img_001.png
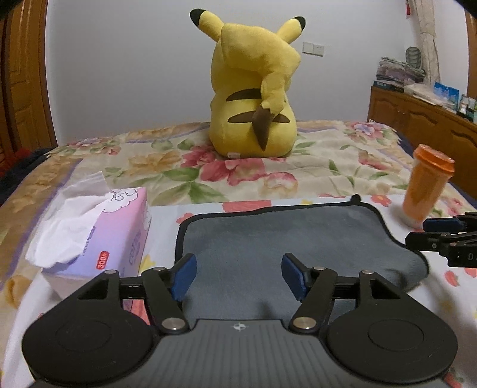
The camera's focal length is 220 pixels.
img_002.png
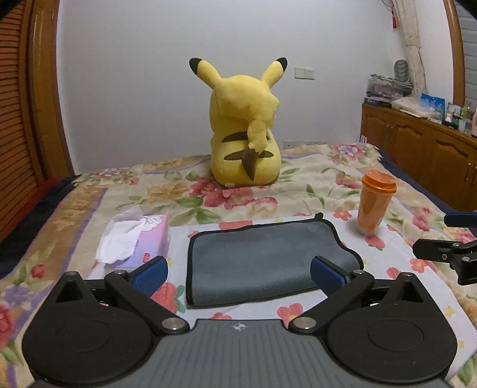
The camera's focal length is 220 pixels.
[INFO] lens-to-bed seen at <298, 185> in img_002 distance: 705 millimetres
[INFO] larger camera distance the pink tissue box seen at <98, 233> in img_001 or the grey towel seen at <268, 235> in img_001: The grey towel
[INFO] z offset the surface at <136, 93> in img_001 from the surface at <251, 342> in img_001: 1181 millimetres
